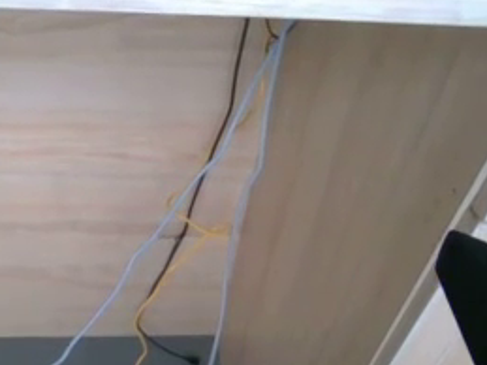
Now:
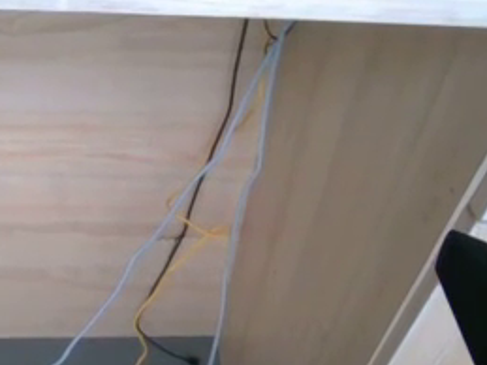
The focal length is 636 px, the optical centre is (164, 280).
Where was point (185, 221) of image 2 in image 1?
[185, 220]
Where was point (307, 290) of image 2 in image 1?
[308, 290]
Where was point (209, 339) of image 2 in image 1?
[210, 338]
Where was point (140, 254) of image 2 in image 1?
[140, 254]
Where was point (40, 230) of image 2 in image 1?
[40, 229]
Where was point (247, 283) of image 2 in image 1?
[247, 282]
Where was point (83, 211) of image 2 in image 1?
[84, 210]
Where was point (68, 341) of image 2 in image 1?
[68, 340]
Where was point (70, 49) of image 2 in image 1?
[71, 48]
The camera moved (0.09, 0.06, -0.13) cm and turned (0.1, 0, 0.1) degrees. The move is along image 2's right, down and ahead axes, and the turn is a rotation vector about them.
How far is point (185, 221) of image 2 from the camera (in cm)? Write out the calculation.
In image 1: (185, 220)
Lens distortion: small
With the camera's turn undone = (185, 220) rotated by (-0.1, 0, -0.1) degrees = (185, 221)
Disparity in x = 185 − 185 = 0 px, too small to triangulate
Estimated depth ≈ 109.3 cm
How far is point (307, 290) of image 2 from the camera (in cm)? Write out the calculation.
In image 1: (308, 290)
Lens distortion: small
With the camera's turn undone = (308, 290) rotated by (-0.1, 0, -0.1) degrees = (308, 291)
Disparity in x = 308 − 307 = 1 px, too small to triangulate
Estimated depth ≈ 77.0 cm
